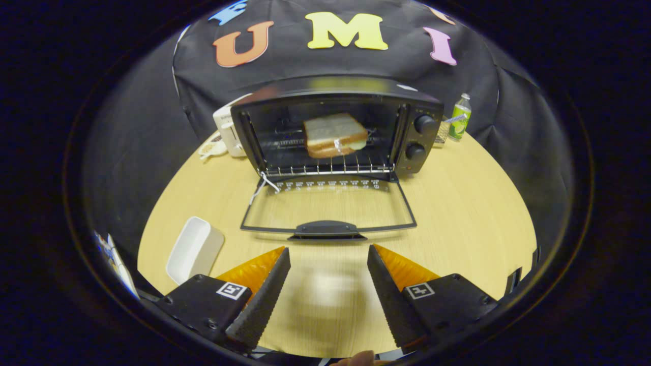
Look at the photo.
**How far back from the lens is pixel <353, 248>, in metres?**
Around 0.216 metres.

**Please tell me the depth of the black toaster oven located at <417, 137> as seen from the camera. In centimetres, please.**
Around 22.4 centimetres.

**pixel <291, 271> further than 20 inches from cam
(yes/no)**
No.

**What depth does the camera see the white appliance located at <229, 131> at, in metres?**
Around 0.323 metres.

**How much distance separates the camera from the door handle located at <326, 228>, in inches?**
Around 8.3 inches.

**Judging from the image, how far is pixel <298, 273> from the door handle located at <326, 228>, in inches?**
Around 3.3 inches.

